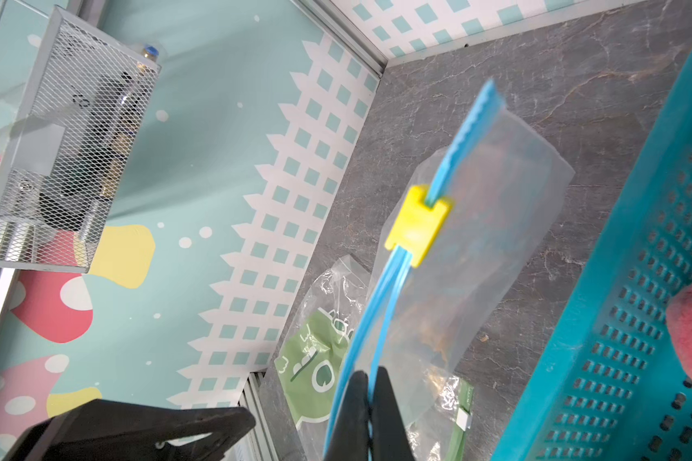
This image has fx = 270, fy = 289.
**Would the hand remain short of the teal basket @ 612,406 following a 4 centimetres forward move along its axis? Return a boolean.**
true

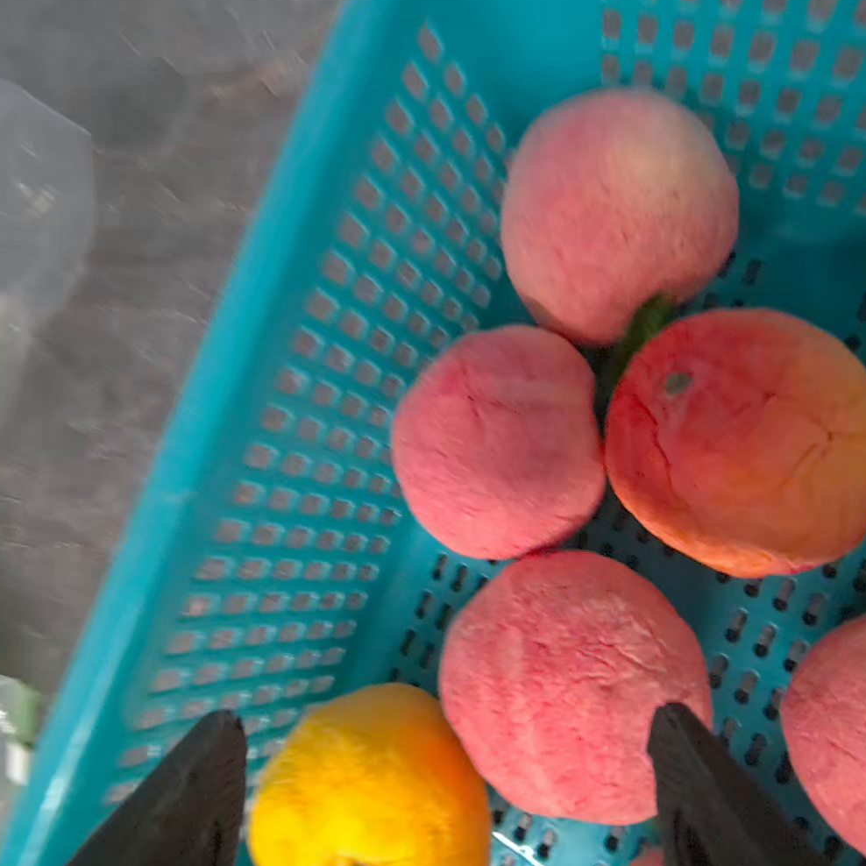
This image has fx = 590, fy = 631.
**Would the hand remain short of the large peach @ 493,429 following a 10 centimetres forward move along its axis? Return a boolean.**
false

